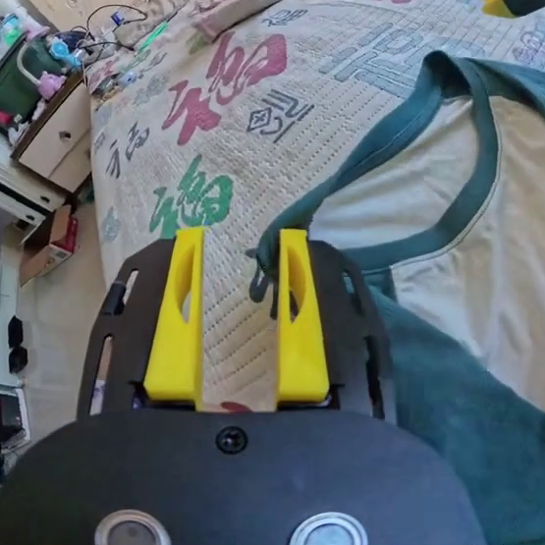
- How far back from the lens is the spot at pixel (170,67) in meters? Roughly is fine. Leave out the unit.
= 0.41
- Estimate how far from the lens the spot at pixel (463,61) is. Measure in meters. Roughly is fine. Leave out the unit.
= 0.16
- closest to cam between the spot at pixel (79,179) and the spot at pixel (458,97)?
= spot at pixel (458,97)
